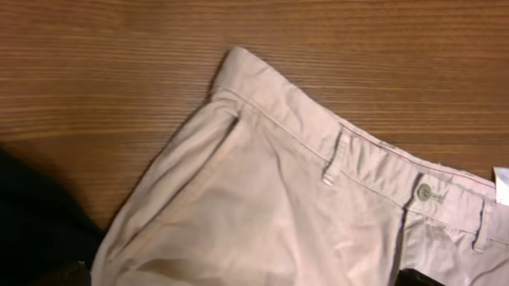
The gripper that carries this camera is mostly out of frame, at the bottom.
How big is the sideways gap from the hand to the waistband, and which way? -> 0.224 m right
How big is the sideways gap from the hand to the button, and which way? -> 0.185 m right
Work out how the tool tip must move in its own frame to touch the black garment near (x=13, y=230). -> 0.169 m left; 0.071 m down; 0.116 m forward
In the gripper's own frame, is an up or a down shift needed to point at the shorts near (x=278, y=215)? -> down
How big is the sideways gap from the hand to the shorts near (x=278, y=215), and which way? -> 0.032 m right
